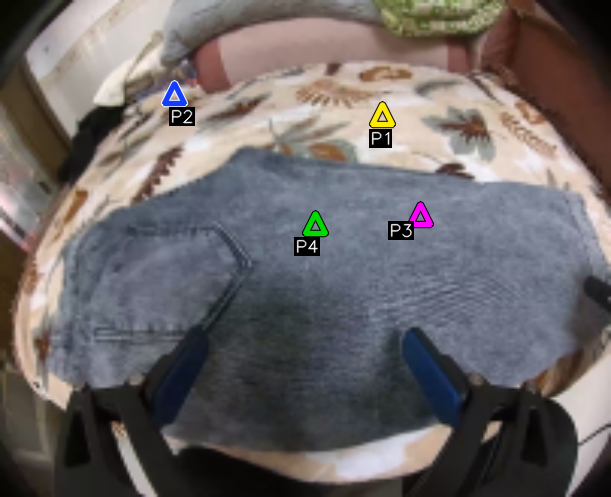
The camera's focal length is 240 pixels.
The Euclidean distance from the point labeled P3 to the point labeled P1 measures 0.202 metres.
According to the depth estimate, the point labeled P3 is 0.156 metres from the camera.
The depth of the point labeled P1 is 0.265 metres.
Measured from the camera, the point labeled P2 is 0.441 metres away.
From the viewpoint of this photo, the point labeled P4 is 0.165 metres away.
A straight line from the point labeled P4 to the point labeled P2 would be 0.634 metres long.
